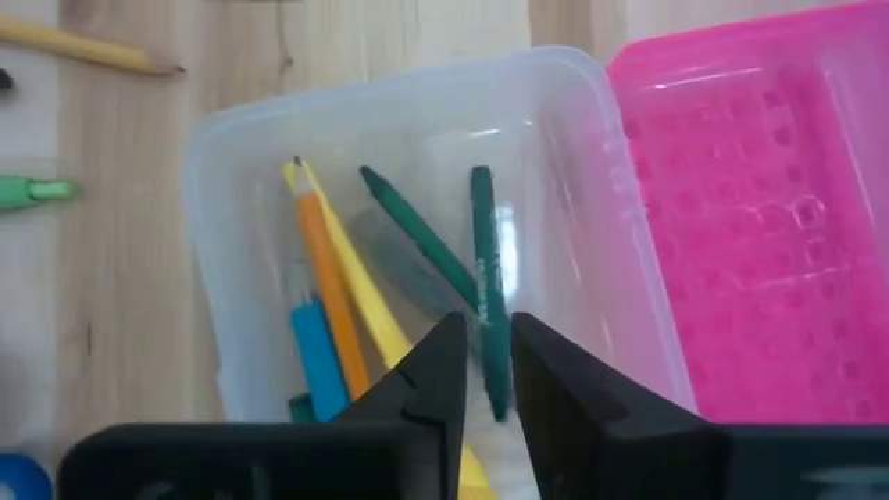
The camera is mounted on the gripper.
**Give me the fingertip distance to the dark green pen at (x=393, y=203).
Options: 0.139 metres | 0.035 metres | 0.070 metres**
0.070 metres

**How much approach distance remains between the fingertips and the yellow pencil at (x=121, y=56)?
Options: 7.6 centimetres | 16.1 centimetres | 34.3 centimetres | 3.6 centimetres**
7.6 centimetres

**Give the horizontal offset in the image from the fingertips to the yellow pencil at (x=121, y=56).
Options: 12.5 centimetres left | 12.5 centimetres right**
12.5 centimetres left

